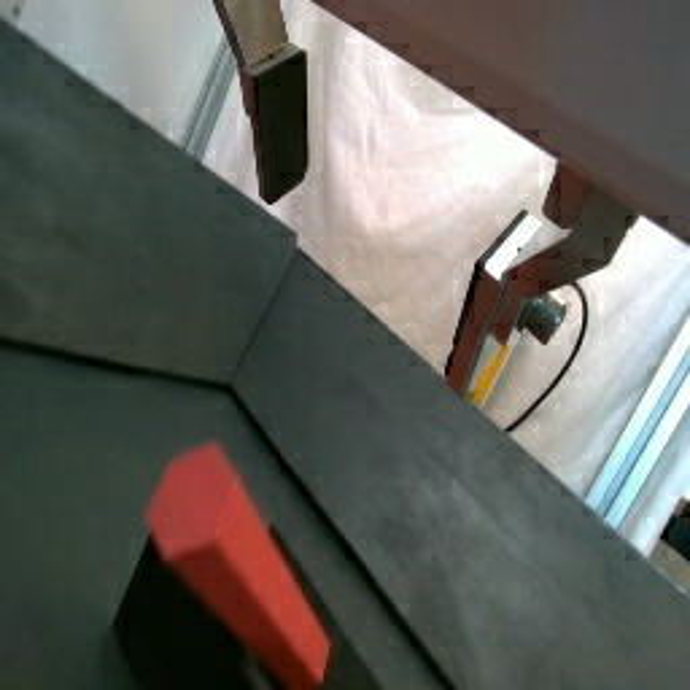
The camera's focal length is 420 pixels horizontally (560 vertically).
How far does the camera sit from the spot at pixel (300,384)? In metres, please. about 0.511 m
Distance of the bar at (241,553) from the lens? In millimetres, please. about 151 mm
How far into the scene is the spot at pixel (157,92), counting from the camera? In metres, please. about 0.957 m
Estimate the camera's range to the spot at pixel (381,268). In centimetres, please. about 67.1 cm
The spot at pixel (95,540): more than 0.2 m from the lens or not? yes
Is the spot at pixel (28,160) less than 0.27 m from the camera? no
